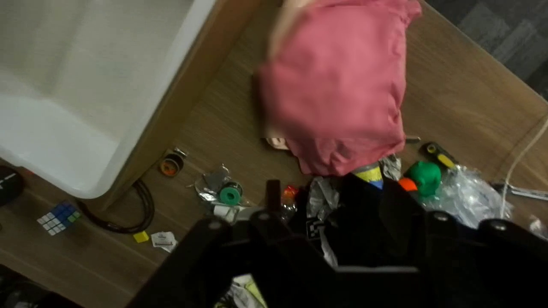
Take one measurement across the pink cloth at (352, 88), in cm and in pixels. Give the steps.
Real size: about 27.9 cm
Edges: (259, 88), (405, 88)
Size in the image = 405 - 259 = 146 px
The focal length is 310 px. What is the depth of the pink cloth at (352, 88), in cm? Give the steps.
Depth = focal length * real size / size in the image = 310 * 27.9 / 146 = 59.2 cm
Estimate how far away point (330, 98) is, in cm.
58.8
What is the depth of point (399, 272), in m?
0.10
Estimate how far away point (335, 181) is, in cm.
70.9
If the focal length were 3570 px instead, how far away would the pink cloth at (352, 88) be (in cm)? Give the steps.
Depth = focal length * real size / size in the image = 3570 * 27.9 / 146 = 682.2 cm
